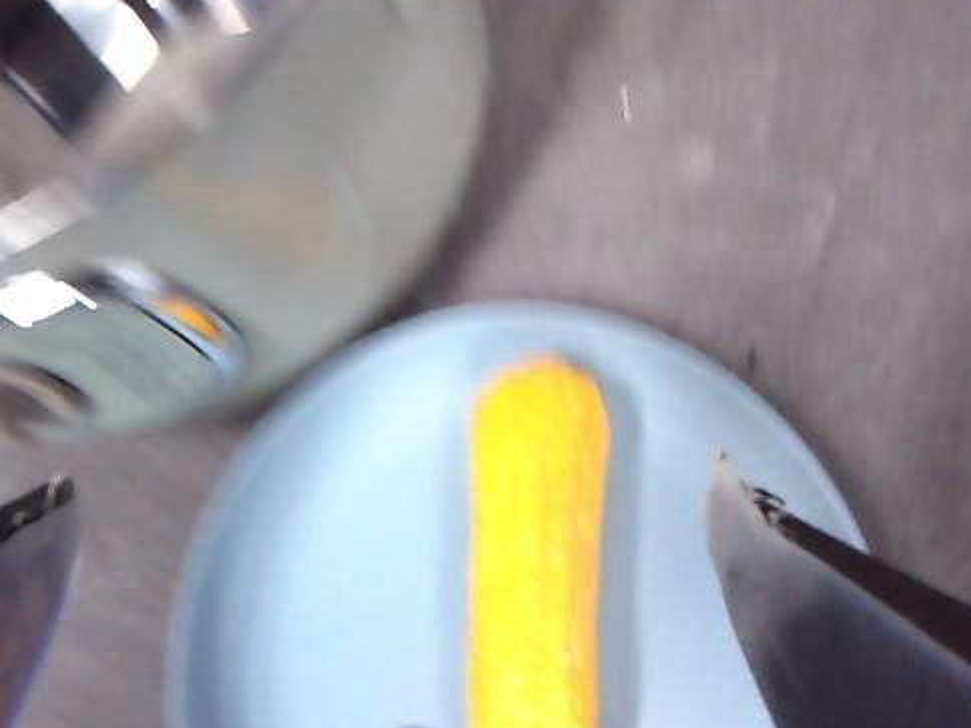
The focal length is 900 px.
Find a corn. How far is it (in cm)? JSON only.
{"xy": [538, 430], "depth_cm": 25.2}
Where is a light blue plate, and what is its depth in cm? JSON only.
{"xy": [315, 646], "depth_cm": 28.2}
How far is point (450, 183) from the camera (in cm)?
29.8
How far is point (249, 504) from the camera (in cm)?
29.4
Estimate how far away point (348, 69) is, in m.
0.235
